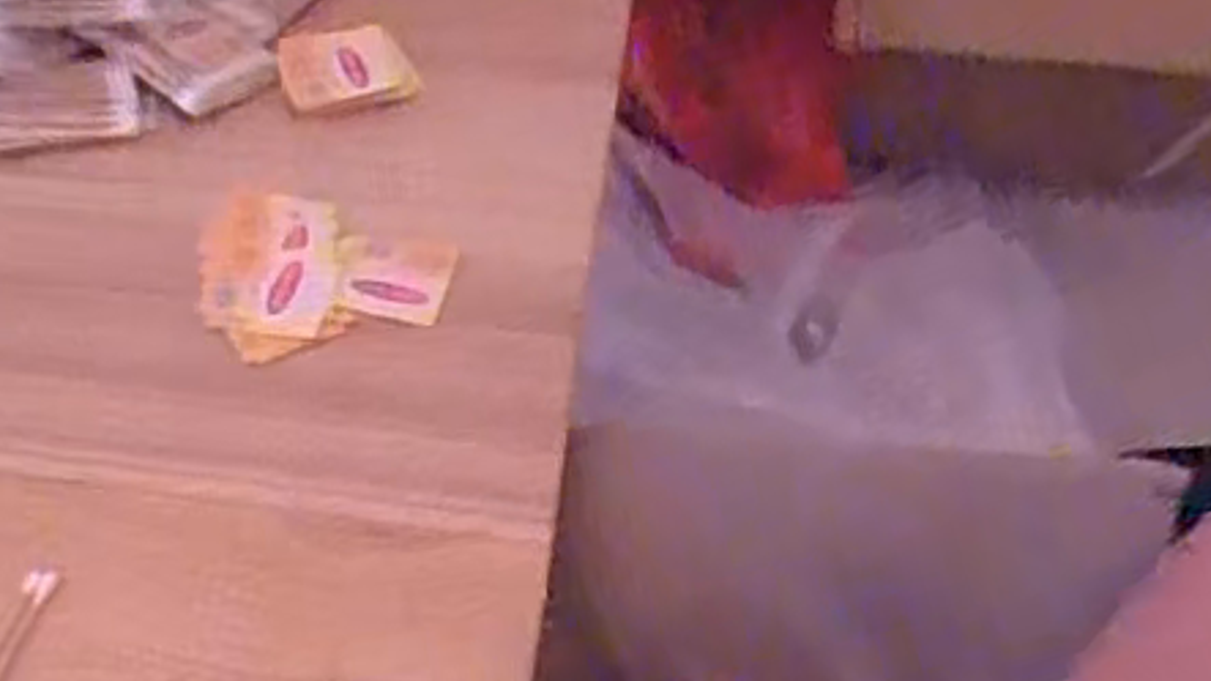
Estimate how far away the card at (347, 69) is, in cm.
65.7
